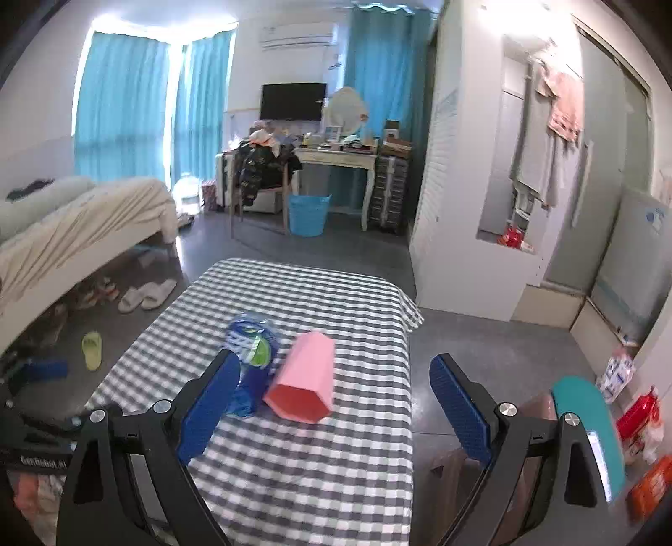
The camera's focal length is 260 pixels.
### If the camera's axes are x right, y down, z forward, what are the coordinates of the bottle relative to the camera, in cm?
(-8.5, 7.7, 24.3)

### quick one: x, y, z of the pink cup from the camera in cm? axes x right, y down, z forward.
(-2.8, 9.2, 23.2)

